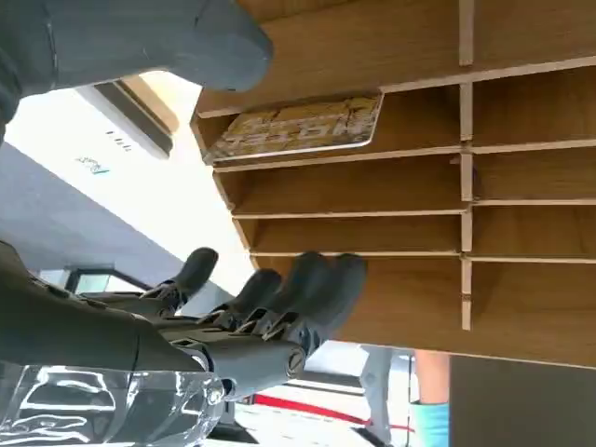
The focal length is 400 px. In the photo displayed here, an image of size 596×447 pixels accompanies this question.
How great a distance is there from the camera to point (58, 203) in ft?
7.326

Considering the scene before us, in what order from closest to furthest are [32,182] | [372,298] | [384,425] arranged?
[372,298] → [32,182] → [384,425]

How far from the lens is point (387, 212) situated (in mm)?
168

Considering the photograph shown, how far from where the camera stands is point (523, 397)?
0.914ft

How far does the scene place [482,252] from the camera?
0.173 metres

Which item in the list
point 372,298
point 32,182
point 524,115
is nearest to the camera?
point 524,115

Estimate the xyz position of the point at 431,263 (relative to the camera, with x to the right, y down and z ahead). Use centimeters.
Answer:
(7.5, 2.2, 23.4)

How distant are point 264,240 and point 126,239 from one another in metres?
2.690

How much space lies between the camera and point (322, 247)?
19.8 centimetres

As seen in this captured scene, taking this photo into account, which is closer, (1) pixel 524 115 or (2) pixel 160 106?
(1) pixel 524 115

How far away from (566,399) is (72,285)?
3.901 meters

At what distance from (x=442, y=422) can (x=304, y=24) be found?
2.788 feet

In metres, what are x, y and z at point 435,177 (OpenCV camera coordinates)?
(0.057, -0.019, 0.173)

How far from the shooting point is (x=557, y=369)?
0.287 meters

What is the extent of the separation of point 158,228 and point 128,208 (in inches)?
2.14

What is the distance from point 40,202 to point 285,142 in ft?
8.606

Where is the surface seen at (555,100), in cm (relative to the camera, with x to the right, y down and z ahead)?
(8.8, -4.3, 14.5)

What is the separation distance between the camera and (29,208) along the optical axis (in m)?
2.333

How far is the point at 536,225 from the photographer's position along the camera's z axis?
0.573ft

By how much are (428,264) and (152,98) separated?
209 mm

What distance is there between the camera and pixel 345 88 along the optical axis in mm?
140

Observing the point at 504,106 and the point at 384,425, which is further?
the point at 384,425

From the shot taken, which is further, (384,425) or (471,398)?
(384,425)
